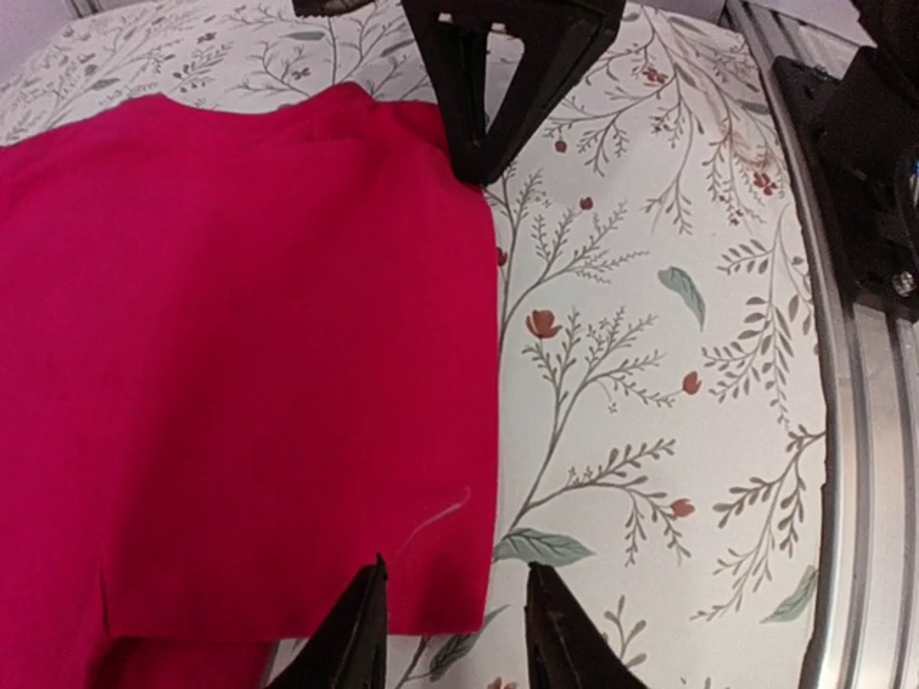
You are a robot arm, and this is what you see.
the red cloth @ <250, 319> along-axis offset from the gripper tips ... 9cm.
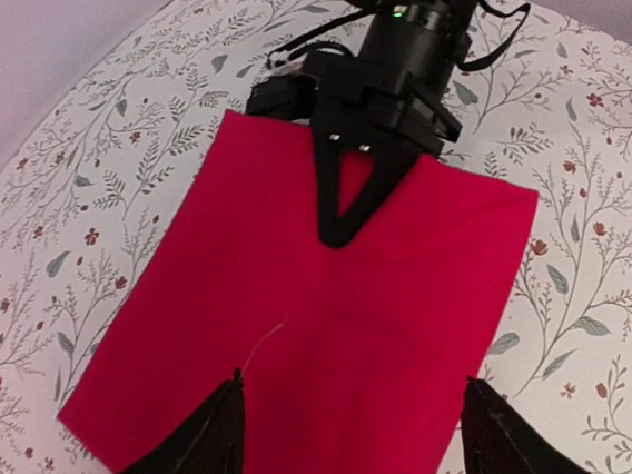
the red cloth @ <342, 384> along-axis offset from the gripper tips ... 7cm.
